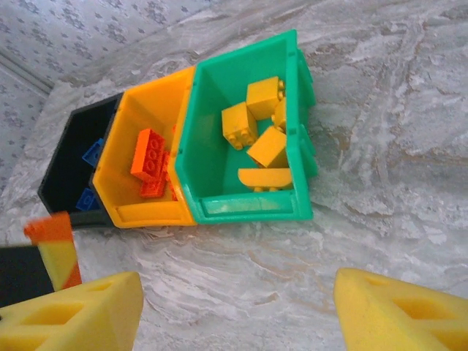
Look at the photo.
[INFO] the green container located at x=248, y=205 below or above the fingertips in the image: Above.
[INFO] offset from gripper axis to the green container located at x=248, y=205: 1.2 cm to the right and 6.4 cm down.
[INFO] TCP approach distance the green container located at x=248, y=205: 15.7 cm.
